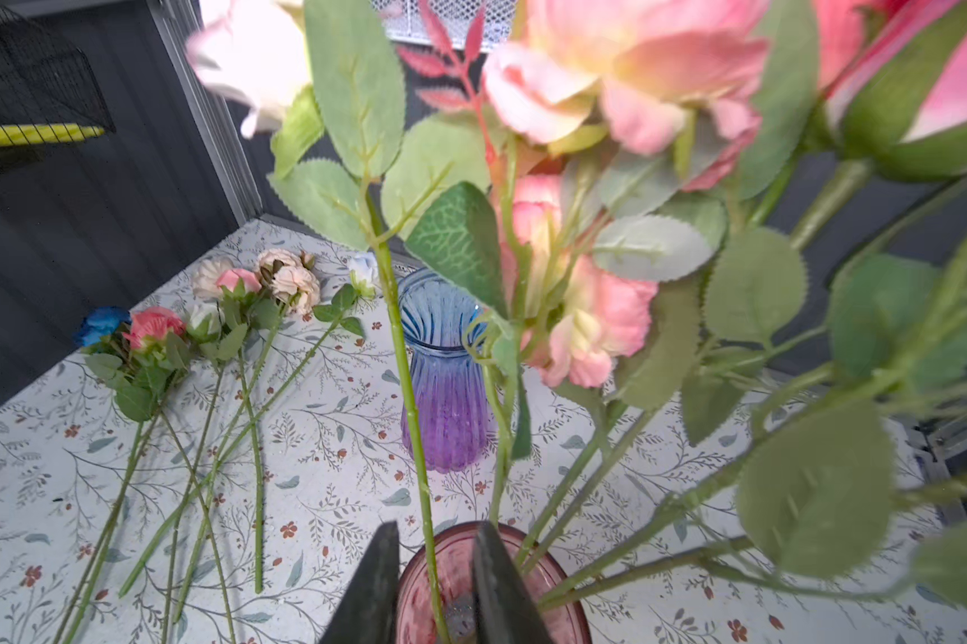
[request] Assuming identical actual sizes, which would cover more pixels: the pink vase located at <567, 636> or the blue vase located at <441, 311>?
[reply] the pink vase
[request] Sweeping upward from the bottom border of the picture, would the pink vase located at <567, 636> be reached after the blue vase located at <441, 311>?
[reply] no
